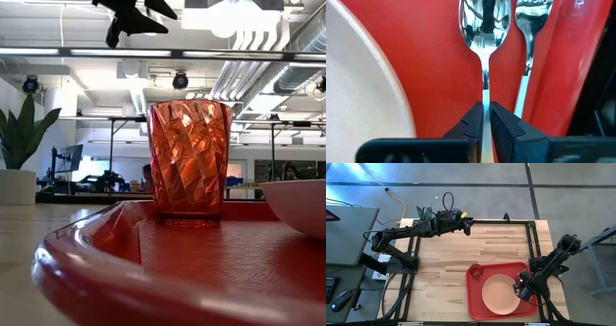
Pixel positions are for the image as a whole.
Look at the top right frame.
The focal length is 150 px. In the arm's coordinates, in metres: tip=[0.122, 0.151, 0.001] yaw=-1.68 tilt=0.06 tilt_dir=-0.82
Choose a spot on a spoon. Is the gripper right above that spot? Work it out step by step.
Spoon: pixel (483, 27)
Going straight down, the gripper lands at: (485, 98)
Offset right in the picture ≈ -0.004 m
Offset up in the picture ≈ 0.055 m
Picture right, in the arm's axes = (cos(yaw), sin(yaw)) = (cos(-1.68), sin(-1.68)) = (-0.109, -0.994)
Picture up, in the arm's axes = (-sin(yaw), cos(yaw)) = (0.994, -0.109)
Move = offset right × picture right + offset up × picture up = -0.004 × (-0.109, -0.994) + 0.055 × (0.994, -0.109) = (0.055, -0.002) m
Goal = tip + move = (0.122, 0.151) + (0.055, -0.002) = (0.177, 0.149) m
Distance to move = √(0.055² + (-0.002)²) = 0.055 m
Lined up (within 0.02 m)? 0.055 ≥ 0.02, so no
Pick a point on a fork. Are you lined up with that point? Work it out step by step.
Fork: pixel (531, 22)
Going straight down, the gripper lands at: (485, 98)
Offset right in the picture ≈ 0.029 m
Offset up in the picture ≈ 0.058 m
Picture right, in the arm's axes = (cos(yaw), sin(yaw)) = (cos(-1.68), sin(-1.68)) = (-0.109, -0.994)
Picture up, in the arm's axes = (-sin(yaw), cos(yaw)) = (0.994, -0.109)
Move = offset right × picture right + offset up × picture up = 0.029 × (-0.109, -0.994) + 0.058 × (0.994, -0.109) = (0.054, -0.035) m
Goal = tip + move = (0.122, 0.151) + (0.054, -0.035) = (0.176, 0.116) m
Distance to move = √(0.054² + (-0.035)²) = 0.064 m
Lined up (within 0.02 m)? 0.064 ≥ 0.02, so no
